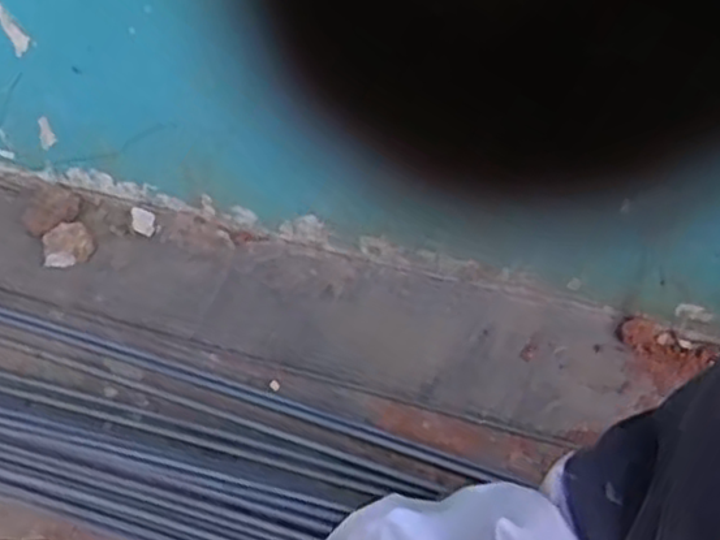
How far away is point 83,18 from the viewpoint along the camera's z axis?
96.2 centimetres

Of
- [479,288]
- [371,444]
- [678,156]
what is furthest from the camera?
[479,288]

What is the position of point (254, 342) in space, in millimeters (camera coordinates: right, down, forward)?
(-133, 92, 1088)

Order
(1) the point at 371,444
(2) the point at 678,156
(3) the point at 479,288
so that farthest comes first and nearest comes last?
(3) the point at 479,288
(1) the point at 371,444
(2) the point at 678,156

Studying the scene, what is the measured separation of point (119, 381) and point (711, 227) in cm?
70.8

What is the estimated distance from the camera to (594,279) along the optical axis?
1.068 metres

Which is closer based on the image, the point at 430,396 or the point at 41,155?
the point at 430,396

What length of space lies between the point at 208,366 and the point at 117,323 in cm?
14.1

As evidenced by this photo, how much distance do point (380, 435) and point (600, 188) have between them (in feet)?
1.227

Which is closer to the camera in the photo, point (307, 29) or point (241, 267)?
point (307, 29)

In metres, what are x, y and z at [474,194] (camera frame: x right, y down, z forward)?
(0.132, -0.088, 1.021)

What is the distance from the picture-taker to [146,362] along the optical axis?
1079mm

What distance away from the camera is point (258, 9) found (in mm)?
898

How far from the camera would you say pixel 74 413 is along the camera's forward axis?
41.02 inches

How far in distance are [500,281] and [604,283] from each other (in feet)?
0.417

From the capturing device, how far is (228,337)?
1.092 metres

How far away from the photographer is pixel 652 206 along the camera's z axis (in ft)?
3.121

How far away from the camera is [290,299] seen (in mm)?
1122

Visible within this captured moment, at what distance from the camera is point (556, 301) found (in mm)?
1104

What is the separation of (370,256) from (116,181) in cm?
37.1

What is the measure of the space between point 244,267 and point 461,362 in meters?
0.317

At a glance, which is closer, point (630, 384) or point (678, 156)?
point (678, 156)

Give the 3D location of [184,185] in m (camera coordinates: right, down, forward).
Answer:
(-0.237, -0.113, 1.159)
